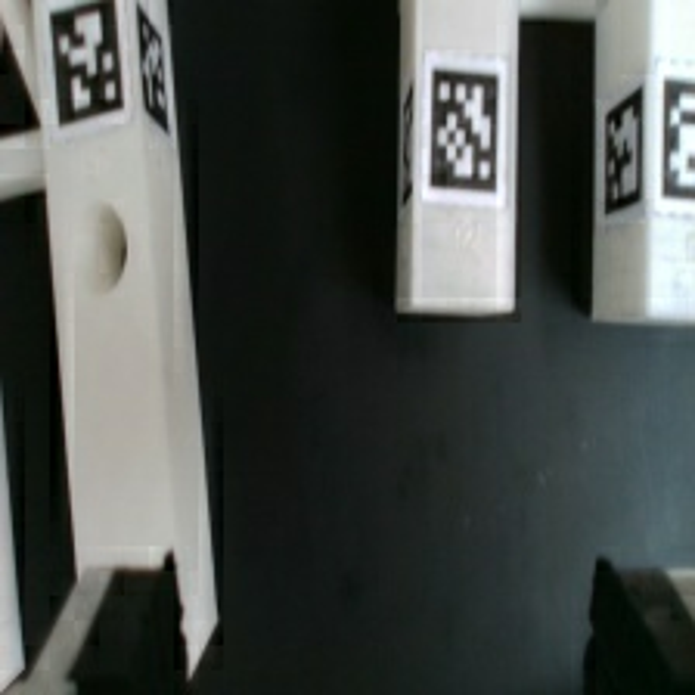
Does the spot at pixel x=10, y=411 appear deeper in the image than the spot at pixel x=408, y=51? Return JSON.

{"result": true}

please estimate depth for the spot at pixel x=541, y=69
Give it in inches. Return JSON.

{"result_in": 6.8}

Can you tell how far the spot at pixel x=147, y=358 is from the camera in inches? Return JSON.

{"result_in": 5.7}

